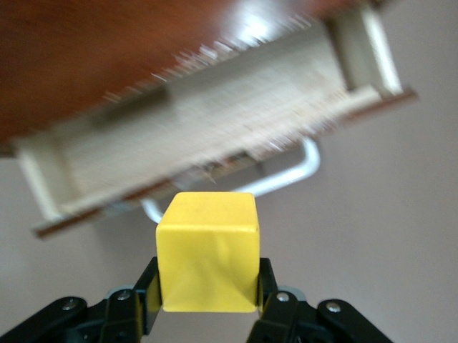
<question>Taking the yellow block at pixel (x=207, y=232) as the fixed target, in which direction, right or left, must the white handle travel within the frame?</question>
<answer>left</answer>
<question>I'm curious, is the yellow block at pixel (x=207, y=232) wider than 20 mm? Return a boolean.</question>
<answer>true</answer>
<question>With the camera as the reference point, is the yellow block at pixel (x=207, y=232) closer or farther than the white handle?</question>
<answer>closer</answer>
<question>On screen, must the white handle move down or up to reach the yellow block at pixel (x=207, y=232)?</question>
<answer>down</answer>
